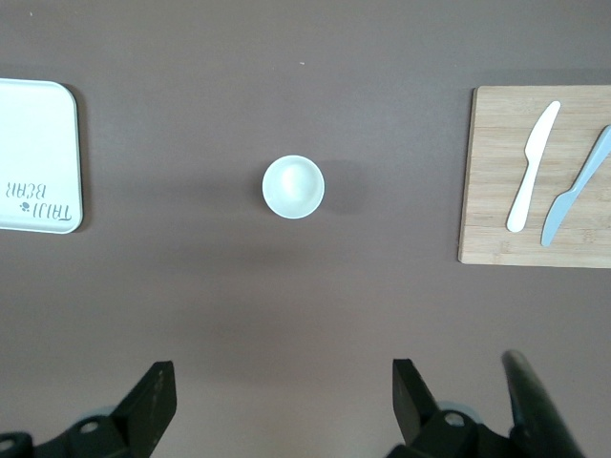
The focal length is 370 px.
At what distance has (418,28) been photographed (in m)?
0.475

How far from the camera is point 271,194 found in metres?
0.471

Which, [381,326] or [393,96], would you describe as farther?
[381,326]

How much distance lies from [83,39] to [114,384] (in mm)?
536

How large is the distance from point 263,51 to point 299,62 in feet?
0.164

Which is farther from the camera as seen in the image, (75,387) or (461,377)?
(75,387)

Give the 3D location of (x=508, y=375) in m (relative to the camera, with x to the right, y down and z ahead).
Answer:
(0.080, 0.058, 0.145)

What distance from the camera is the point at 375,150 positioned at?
0.510m

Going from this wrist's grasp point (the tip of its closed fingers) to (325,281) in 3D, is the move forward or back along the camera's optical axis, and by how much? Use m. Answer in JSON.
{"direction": "forward", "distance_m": 0.389}

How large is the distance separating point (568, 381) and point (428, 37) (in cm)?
54.2

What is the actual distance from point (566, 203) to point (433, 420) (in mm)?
504

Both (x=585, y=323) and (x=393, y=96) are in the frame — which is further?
(x=585, y=323)

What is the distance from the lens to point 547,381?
55.7 centimetres

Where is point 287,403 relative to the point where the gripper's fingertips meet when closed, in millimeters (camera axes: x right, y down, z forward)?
(-22, 222, 435)

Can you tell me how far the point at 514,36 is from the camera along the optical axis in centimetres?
46.8

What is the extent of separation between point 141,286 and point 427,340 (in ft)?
1.473

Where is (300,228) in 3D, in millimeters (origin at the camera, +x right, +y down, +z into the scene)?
(-11, -3, 540)

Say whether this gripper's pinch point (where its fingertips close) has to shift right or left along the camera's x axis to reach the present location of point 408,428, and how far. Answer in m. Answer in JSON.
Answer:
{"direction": "right", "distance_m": 0.045}

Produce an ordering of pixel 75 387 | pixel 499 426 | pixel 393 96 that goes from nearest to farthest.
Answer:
pixel 393 96, pixel 499 426, pixel 75 387

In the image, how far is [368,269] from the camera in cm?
54.4

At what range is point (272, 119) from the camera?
20.16 inches

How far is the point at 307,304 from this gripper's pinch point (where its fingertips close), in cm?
40.2

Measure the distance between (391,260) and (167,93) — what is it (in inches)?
15.68

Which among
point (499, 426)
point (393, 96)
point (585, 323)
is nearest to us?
point (393, 96)

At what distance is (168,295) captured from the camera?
1.890 feet

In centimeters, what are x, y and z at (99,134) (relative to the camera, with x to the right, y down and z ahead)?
(-30.3, -14.1, 53.3)

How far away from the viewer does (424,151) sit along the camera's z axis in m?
0.505
